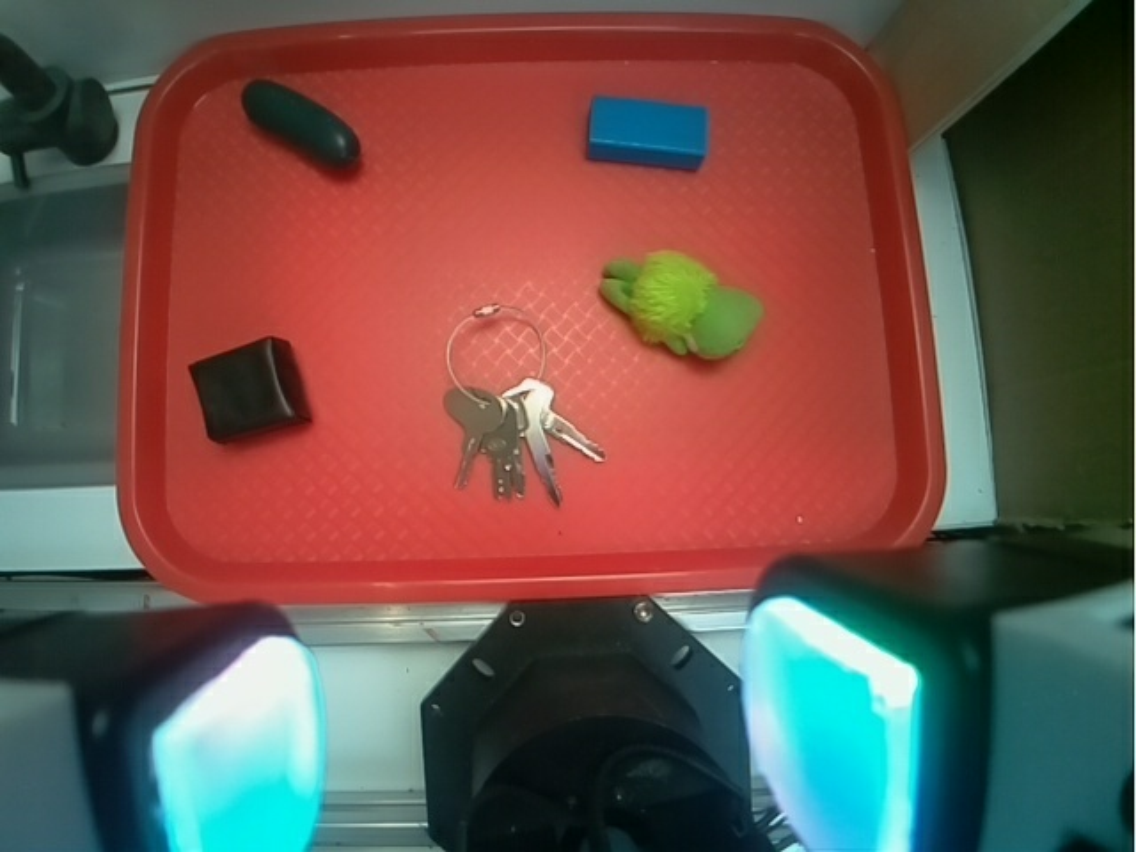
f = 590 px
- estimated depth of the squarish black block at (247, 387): 27 cm
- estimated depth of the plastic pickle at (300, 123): 29 cm
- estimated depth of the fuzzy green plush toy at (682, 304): 27 cm
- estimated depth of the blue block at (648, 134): 29 cm
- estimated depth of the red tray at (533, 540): 29 cm
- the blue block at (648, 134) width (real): 3 cm
